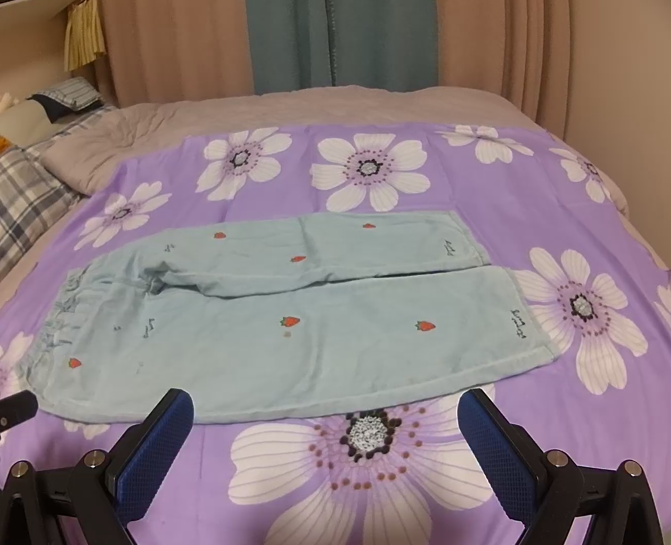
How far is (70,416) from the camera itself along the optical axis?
8.87 inches

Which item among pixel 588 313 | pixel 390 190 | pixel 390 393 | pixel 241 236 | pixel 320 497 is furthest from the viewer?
pixel 390 190

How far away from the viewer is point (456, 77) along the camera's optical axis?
43.16 inches

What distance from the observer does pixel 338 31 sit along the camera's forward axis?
3.385ft

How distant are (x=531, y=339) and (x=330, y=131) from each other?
1.878 ft

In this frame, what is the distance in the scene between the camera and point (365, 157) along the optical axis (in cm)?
60.5

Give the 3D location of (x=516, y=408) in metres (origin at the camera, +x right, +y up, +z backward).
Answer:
(0.167, -0.119, -0.235)

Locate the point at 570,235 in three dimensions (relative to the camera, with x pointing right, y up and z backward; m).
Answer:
(0.406, 0.073, -0.435)

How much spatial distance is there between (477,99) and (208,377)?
1.234m

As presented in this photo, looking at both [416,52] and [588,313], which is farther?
[416,52]

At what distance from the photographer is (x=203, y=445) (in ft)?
0.740

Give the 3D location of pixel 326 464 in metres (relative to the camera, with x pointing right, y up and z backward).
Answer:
(-0.006, -0.148, -0.214)

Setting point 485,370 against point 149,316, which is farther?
point 149,316

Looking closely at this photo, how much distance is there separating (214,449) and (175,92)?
1.567 meters

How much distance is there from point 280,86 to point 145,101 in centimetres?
70.2

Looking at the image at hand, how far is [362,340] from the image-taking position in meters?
0.307

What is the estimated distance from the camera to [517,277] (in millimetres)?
372

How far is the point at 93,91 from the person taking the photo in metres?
0.981

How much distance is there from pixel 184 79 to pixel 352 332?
148.6cm

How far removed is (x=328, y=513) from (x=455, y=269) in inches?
12.67

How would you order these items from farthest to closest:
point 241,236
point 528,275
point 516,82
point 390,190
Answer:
1. point 516,82
2. point 390,190
3. point 241,236
4. point 528,275

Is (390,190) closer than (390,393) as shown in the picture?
No

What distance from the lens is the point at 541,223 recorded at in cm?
46.4
